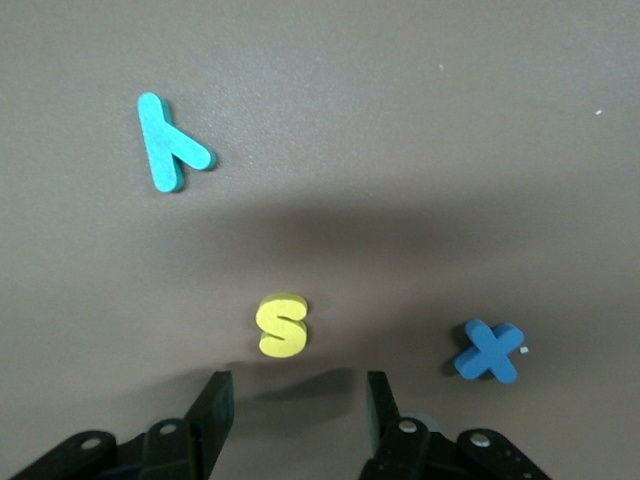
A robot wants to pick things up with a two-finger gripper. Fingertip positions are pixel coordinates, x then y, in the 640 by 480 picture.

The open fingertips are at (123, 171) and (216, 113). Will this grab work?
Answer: Yes

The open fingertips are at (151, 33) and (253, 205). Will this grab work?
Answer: No

